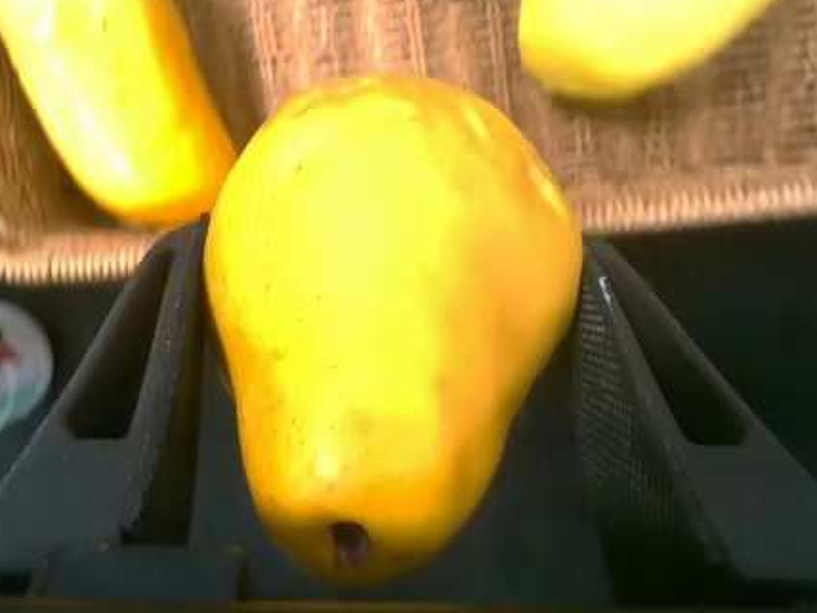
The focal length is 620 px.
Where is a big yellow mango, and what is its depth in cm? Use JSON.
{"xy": [90, 27], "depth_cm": 19.5}
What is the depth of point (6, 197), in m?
0.21
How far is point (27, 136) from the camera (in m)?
0.22
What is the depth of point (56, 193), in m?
0.23
